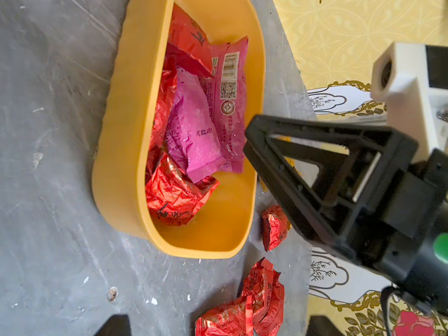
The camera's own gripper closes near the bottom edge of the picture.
Q: From the fingertips, how would one move along the gripper's axes to arrive at the storage box at (120, 133)? Report lengths in mm. Use signs: + is left and down and forward.
A: +61, -22, +117
